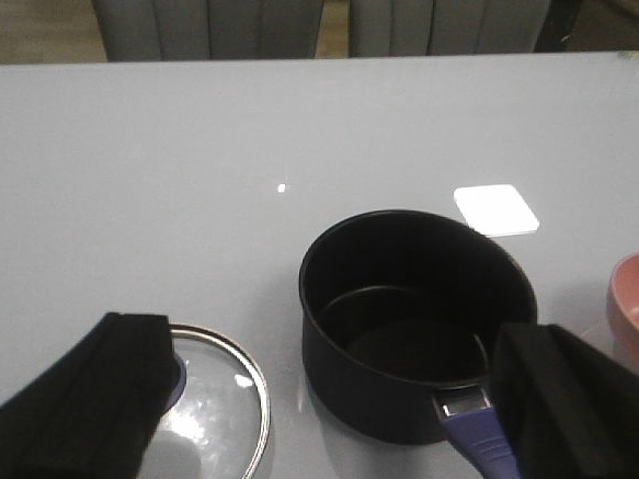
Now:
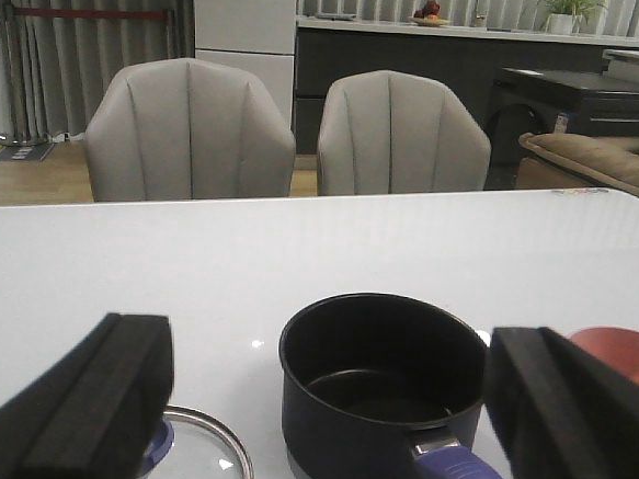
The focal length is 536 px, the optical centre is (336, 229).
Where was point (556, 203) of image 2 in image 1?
[621, 71]
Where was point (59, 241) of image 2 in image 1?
[66, 113]
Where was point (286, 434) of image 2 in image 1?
[305, 361]
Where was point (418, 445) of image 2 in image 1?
[445, 405]
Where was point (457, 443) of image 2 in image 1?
[486, 406]
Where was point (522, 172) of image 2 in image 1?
[582, 16]
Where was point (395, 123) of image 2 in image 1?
out of view
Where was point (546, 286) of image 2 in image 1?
[597, 183]
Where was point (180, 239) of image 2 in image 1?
[195, 113]
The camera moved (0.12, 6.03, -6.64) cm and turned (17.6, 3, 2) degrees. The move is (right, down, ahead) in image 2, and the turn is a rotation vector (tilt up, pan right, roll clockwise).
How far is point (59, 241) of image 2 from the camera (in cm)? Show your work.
Same point in image 1: (66, 113)
Lens distortion: small
Corrected for the turn = (66, 113) rotated by (-17.6, -3, -2) degrees = (33, 289)
Parallax in y = 289 - 241 = 48 px
Pixels from centre = 289 - 229 = 60 px
Depth = (focal length * move down - pixels from centre * move ahead) / parallax = (536 * 6.03 - 60 * (-6.64)) / 48 = (3232.08 - (-398.4)) / 48 = 3630.48 / 48 = 75.6 cm
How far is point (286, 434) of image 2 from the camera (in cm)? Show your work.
Same point in image 1: (305, 361)
Lens distortion: small
Corrected for the turn = (305, 361) rotated by (-17.6, -3, -2) degrees = (279, 560)
Parallax in y = 560 - 434 = 126 px
Pixels from centre = 560 - 229 = 331 px
Depth = (focal length * move down - pixels from centre * move ahead) / parallax = (536 * 6.03 - 331 * (-6.64)) / 126 = (3232.08 - (-2197.84)) / 126 = 5429.92 / 126 = 43.1 cm
